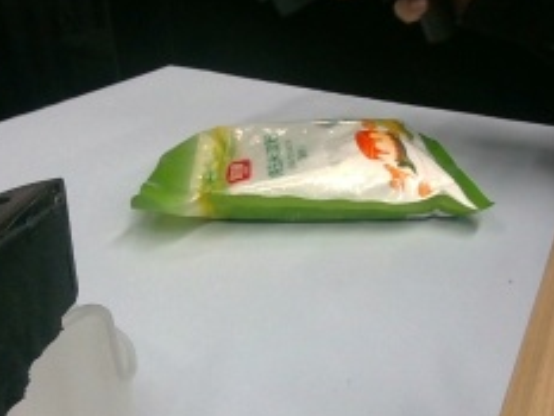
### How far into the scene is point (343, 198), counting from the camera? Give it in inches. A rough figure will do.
13 inches

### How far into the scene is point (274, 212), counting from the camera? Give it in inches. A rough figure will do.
13 inches

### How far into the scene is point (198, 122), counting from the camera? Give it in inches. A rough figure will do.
20 inches

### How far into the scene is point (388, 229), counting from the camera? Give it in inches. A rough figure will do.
13 inches

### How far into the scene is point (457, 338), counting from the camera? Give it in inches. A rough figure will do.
10 inches

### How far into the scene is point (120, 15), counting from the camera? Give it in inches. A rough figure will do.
57 inches

